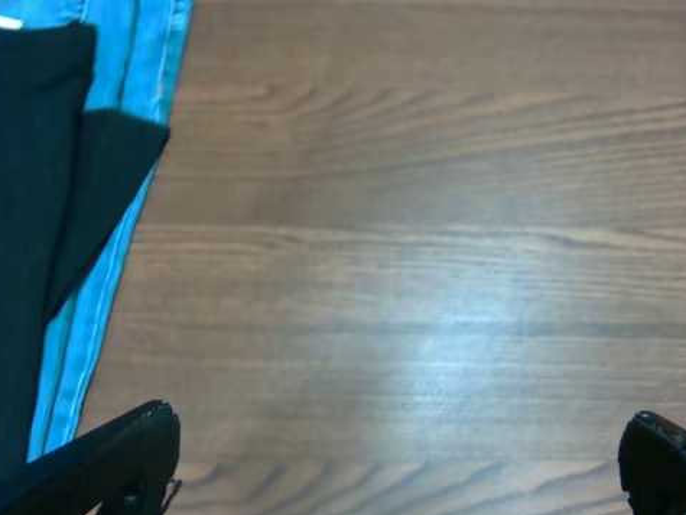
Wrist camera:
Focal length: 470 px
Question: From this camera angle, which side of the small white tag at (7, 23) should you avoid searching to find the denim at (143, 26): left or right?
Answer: Left

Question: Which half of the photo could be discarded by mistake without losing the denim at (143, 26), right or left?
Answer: Right

